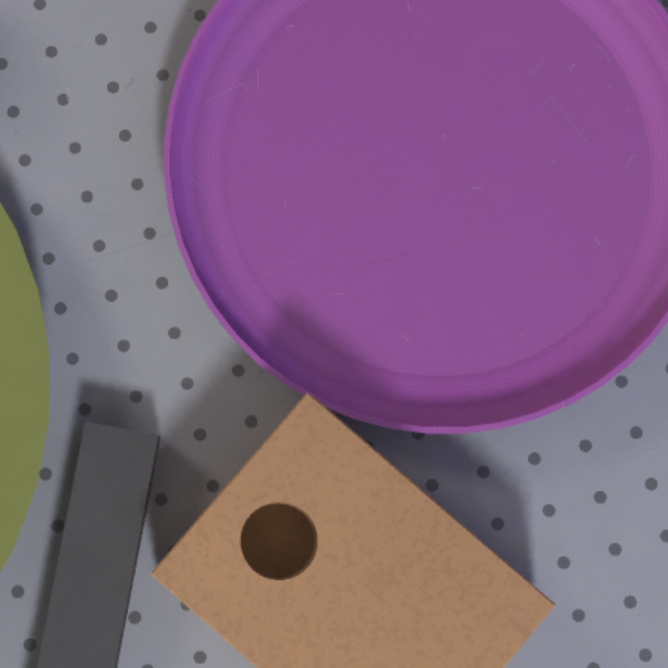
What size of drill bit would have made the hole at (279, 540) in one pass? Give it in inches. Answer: Roughly 0.8 in
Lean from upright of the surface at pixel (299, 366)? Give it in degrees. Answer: Roughly 67 degrees
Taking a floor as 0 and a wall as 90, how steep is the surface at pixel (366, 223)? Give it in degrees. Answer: Roughly 0 degrees
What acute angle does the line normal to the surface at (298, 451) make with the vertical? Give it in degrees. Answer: Roughly 0 degrees
